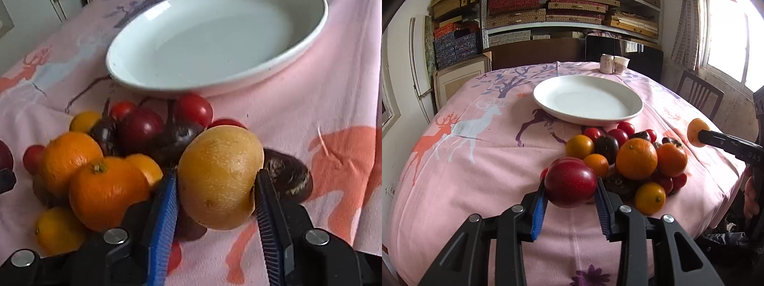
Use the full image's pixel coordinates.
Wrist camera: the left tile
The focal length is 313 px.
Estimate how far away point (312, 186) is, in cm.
17.4
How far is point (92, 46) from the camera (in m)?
0.479
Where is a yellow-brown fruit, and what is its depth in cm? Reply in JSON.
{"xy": [221, 167], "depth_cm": 11.2}
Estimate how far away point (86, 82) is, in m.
0.389
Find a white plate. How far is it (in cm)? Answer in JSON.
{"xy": [309, 41], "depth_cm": 26.1}
